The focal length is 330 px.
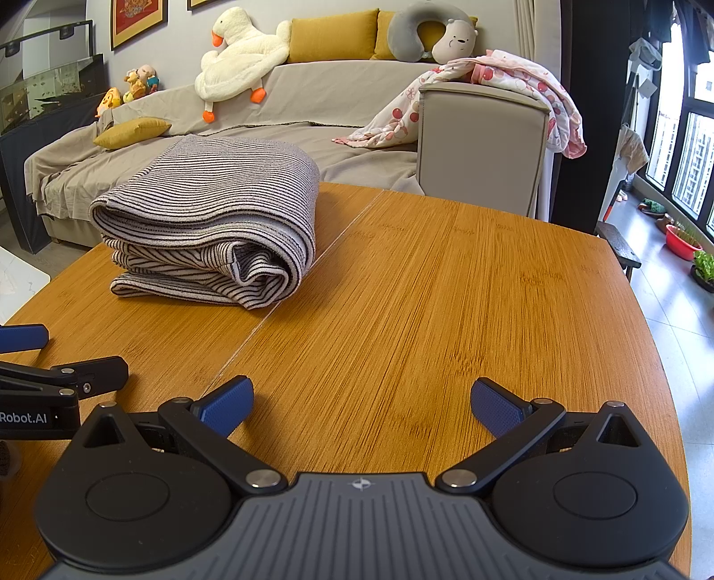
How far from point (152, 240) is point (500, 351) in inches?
8.78

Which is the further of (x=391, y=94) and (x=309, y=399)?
(x=391, y=94)

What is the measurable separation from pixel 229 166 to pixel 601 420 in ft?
0.89

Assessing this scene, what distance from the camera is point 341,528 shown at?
0.04 meters

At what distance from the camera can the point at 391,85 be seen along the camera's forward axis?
1001 mm

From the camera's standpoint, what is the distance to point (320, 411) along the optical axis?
14.6 cm

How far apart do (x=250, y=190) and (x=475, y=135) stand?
47.6 centimetres

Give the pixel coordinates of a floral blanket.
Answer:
(514, 75)

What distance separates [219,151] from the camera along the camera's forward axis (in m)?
0.24

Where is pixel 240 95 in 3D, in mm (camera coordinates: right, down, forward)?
(-528, -902, 1173)

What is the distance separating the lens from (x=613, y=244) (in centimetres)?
96.5

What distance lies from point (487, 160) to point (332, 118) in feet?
2.66

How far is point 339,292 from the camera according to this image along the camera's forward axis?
0.711 feet

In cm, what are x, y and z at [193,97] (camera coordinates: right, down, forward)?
(-82.7, -100.3, 124.8)

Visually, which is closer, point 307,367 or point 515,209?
point 307,367

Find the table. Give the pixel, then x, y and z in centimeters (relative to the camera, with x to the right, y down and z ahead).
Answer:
(446, 312), at (5.3, 0.7, 20.1)

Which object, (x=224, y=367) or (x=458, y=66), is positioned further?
(x=458, y=66)

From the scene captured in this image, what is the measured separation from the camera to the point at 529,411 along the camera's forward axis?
8.8 centimetres

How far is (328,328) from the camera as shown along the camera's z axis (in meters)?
0.19
